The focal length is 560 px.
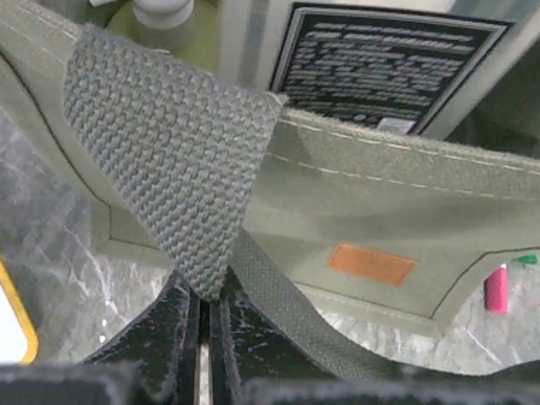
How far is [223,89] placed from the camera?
0.096m

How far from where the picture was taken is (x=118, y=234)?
37.6cm

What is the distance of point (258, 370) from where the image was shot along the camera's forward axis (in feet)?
0.256

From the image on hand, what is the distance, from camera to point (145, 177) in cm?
10.2

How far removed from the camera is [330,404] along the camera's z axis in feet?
0.110

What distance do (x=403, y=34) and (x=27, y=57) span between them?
0.088 metres

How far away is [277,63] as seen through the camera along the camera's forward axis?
14.9cm

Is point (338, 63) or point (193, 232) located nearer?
point (193, 232)

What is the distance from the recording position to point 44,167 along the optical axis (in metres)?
0.389

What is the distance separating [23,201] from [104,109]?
0.319 metres

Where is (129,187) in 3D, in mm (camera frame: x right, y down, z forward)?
(-27, -3, 104)

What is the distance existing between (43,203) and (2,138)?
0.061 metres

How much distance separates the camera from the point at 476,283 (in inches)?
14.41

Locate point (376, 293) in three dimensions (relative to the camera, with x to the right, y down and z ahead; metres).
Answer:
(0.070, 0.061, 0.379)

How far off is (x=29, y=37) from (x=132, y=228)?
272 millimetres

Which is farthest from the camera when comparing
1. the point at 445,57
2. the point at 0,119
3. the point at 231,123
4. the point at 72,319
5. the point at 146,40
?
the point at 0,119

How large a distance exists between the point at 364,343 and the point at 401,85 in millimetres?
263

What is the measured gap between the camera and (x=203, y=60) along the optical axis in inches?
11.46

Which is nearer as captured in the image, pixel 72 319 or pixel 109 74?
pixel 109 74

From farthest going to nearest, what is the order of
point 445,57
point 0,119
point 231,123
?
point 0,119 → point 445,57 → point 231,123

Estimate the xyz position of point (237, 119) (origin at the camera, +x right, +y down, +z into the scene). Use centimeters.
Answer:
(-0.6, -1.4, 9.6)

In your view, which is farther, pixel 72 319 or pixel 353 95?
pixel 72 319

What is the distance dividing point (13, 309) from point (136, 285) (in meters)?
0.084
